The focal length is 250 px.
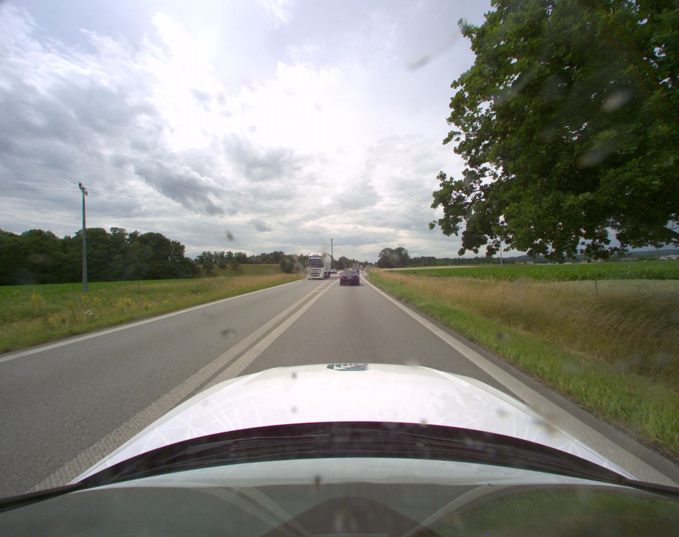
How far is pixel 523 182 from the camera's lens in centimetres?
560

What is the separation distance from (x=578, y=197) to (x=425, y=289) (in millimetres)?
13016

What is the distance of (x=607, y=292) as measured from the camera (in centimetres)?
1201

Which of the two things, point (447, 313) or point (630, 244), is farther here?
point (630, 244)

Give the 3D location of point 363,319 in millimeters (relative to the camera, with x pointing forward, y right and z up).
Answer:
(7381, 573, -1512)

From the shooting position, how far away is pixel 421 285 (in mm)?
20078

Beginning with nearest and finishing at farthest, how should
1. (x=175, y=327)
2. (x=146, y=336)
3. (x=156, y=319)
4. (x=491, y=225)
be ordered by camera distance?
(x=491, y=225) < (x=146, y=336) < (x=175, y=327) < (x=156, y=319)

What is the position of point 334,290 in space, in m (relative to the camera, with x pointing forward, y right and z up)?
(17.42, -0.68, -1.60)

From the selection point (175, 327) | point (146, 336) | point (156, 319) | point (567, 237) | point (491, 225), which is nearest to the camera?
point (491, 225)

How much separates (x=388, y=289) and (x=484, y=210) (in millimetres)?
9451

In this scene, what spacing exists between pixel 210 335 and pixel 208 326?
3.96ft

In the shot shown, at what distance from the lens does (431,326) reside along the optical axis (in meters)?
6.54

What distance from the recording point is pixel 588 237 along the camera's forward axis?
405 inches

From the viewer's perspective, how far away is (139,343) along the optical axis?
5329 millimetres

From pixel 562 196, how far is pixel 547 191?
0.51 meters

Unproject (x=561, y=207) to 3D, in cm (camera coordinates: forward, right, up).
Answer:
(420, 359, 97)

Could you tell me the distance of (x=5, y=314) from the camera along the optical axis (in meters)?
9.70

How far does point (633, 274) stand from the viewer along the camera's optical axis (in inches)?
796

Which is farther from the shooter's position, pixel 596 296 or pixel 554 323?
pixel 596 296

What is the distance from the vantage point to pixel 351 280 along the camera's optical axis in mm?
22078

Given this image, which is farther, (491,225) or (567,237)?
(567,237)

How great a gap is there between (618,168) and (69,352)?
34.5 feet

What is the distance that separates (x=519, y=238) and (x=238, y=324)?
23.3 ft
